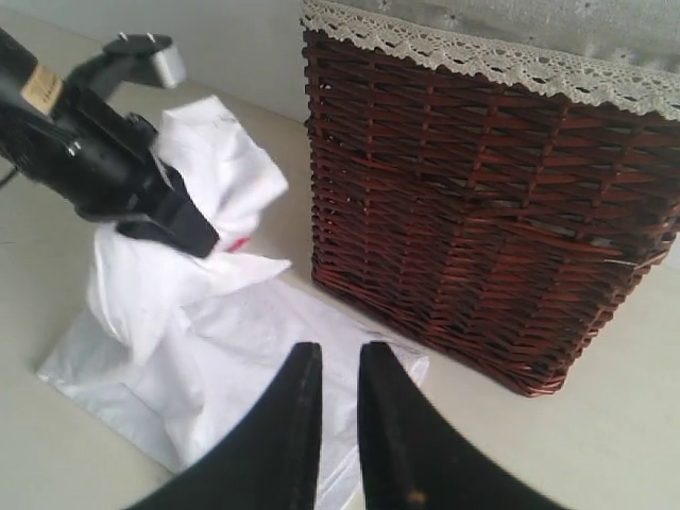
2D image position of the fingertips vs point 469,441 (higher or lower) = higher
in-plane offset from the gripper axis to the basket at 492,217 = 11.3 centimetres right; 4.8 centimetres down
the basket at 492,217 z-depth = 38.2 centimetres
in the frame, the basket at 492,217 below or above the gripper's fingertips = above
